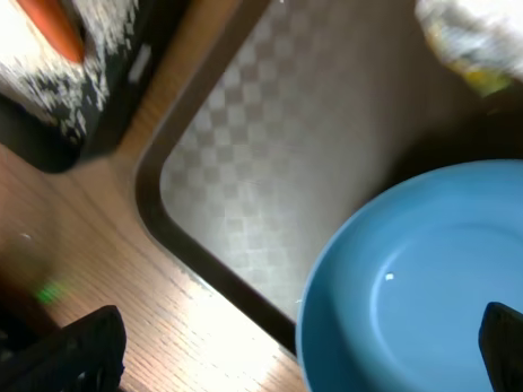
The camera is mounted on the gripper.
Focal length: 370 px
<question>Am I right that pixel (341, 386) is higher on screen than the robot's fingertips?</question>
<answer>No.</answer>
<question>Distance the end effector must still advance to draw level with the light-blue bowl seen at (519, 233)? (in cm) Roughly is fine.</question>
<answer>It's 12 cm.</answer>
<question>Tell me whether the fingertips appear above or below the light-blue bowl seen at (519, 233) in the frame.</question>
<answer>In the frame, the fingertips are below the light-blue bowl seen at (519, 233).</answer>
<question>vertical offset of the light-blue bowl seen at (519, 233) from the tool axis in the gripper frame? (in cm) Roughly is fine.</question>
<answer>It's 4 cm down in the gripper's frame.</answer>
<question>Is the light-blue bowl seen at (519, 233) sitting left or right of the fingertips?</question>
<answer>Right, judging by the image.</answer>
